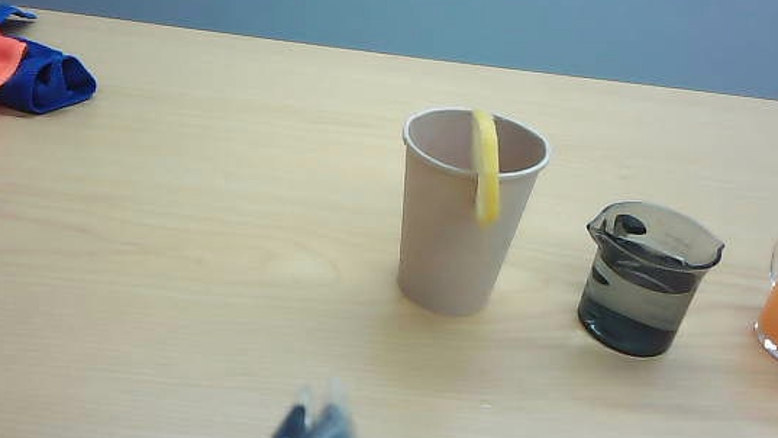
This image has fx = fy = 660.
Question: What gripper opening do I need for the paper cup? Measure in centimetres. Reply in plain English.
Answer: Side to side, the width of the paper cup is about 5.8 cm.

Question: Work out how far the paper cup is from the camera's viewpoint. Measure in centimetres. Reply in plain English.
Answer: The image puts the paper cup at a depth of 30.5 cm.

